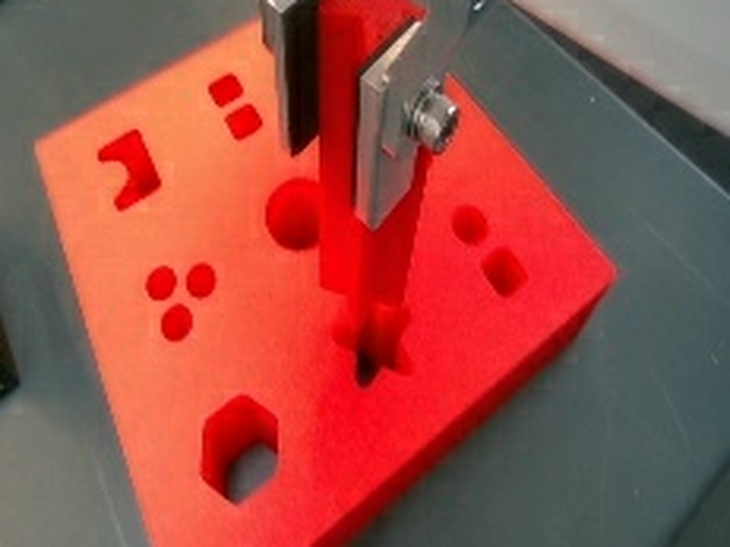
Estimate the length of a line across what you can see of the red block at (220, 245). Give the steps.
Physical span ~ 23.4 cm
Endpoints: (101, 107), (416, 474)
Span in the image = sqrt((416 - 101)**2 + (474 - 107)**2) = 484 px
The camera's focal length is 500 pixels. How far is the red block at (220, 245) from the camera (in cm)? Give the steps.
Distance from the camera = focal length * physical span / span in the image = 500 * 23.4 / 484 = 24.2 cm
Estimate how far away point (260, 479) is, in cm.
24.5
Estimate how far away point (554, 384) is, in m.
0.263
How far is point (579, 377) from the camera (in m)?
0.263
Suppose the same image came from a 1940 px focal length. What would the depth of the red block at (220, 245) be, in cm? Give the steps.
Distance from the camera = focal length * physical span / span in the image = 1940 * 23.4 / 484 = 93.8 cm
